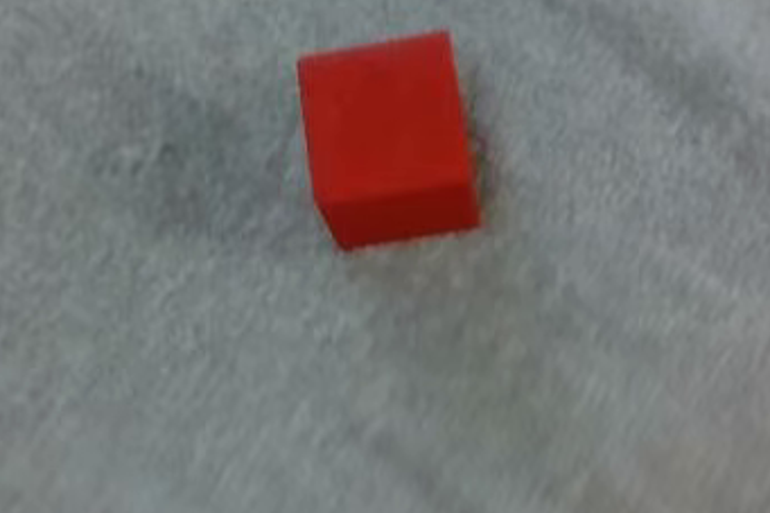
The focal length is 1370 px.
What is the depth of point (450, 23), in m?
0.388
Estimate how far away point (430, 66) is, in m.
0.345
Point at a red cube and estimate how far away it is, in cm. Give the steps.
Position in the image: (391, 179)
Edge pixels: (370, 45), (402, 237)
Span in the image = sqrt((402 - 370)^2 + (237 - 45)^2) = 195 px
True span: about 5.1 cm
Distance from the camera = focal length * true span / span in the image = 1370 * 5.1 / 195 = 35.8 cm
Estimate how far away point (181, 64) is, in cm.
39.7
